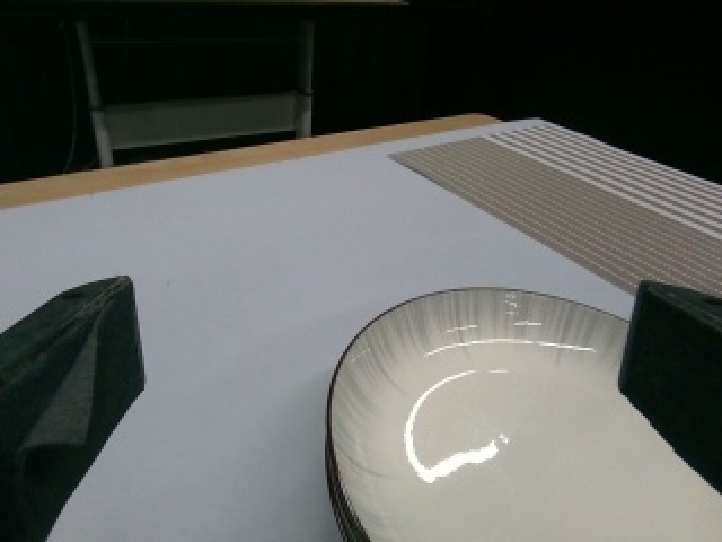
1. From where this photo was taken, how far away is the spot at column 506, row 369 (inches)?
Approximately 10.2 in.
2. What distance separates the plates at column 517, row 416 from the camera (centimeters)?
It's about 24.1 cm away.
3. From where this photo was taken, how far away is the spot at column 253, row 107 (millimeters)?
Looks like 1689 mm.
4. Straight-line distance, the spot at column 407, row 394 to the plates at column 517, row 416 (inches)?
The distance is about 2.2 in.
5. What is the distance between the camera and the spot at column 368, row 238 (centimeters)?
Depth: 38.5 cm.
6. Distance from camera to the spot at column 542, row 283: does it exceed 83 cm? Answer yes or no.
No.
